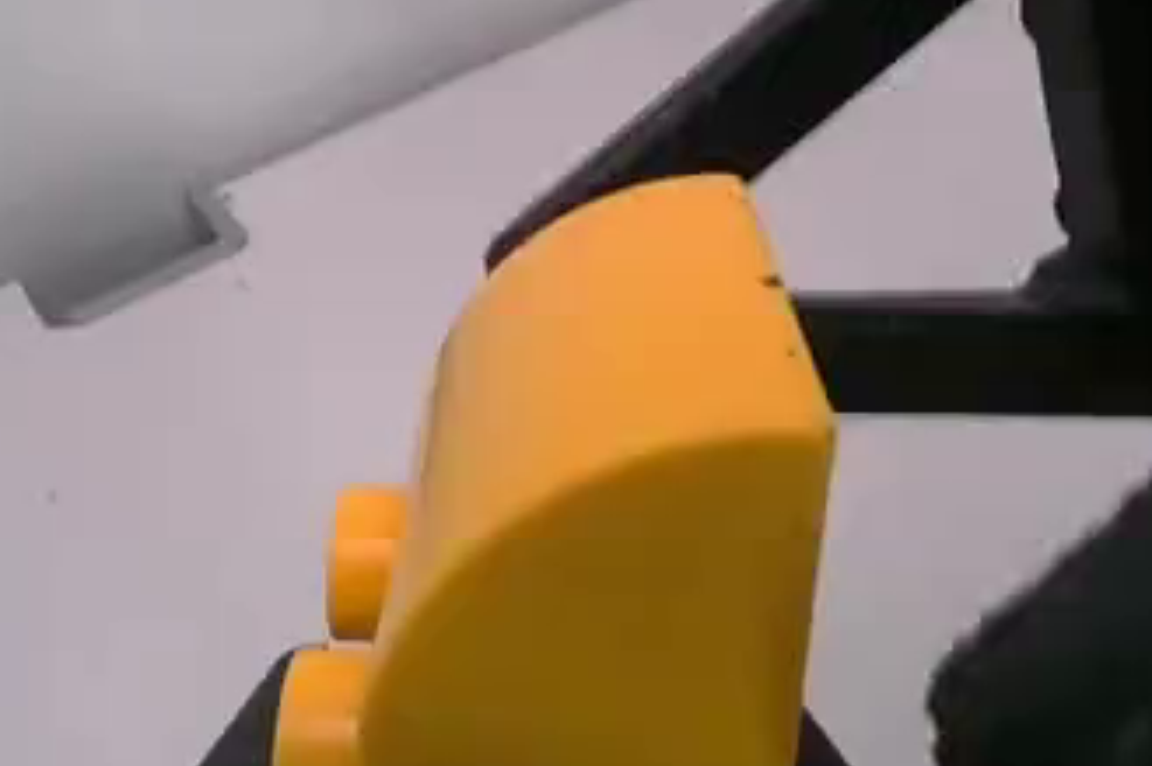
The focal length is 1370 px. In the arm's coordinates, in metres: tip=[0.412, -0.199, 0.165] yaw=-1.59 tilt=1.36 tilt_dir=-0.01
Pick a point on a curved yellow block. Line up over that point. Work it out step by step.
Curved yellow block: at (583, 708)
Where the gripper would land: below the image
Offset right in the image ~ 0.005 m
Offset up in the image ~ -0.018 m, ignoring height (the point only appears above the landing spot because of the viewpoint)
Image right, in the arm's axes = (cos(yaw), sin(yaw)) = (cos(-1.59), sin(-1.59)) = (-0.019, -1.000)
Image up, in the arm's axes = (-sin(yaw), cos(yaw)) = (1.000, -0.019)
Move = offset right * image right + offset up * image up = 0.005 * (-0.019, -1.000) + (-0.018) * (1.000, -0.019) = (-0.018, -0.005) m
New position = tip + move = (0.412, -0.199) + (-0.018, -0.005) = (0.394, -0.204) m
Distance to move = sqrt((-0.018)**2 + (-0.005)**2) = 0.019 m
Already lined up (within 0.02 m)? 0.019 < 0.02, so yes
